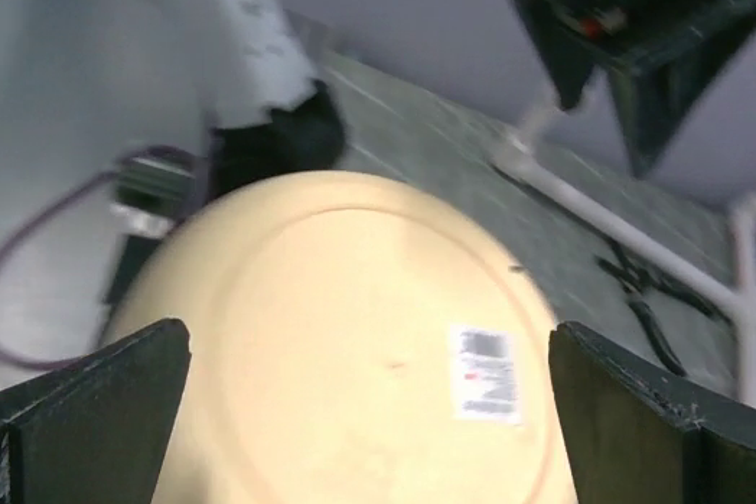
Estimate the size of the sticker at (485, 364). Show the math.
Real size ≈ 3.9 cm
Edges: (485, 329), (485, 419)
Apparent size = 419 − 329 = 90 px
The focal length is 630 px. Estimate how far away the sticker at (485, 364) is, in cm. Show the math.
Depth = focal length × real size / apparent size = 630 × 3.9 / 90 = 27.3 cm
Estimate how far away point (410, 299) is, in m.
0.263
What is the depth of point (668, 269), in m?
0.755
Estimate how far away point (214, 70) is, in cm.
41.7
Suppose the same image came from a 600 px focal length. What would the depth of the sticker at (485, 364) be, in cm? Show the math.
Depth = focal length × real size / apparent size = 600 × 3.9 / 90 = 26.0 cm
